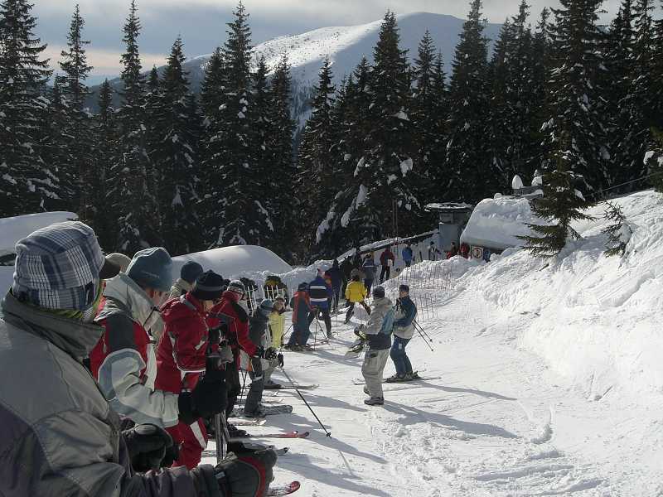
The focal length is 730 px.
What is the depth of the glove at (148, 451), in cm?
220.0
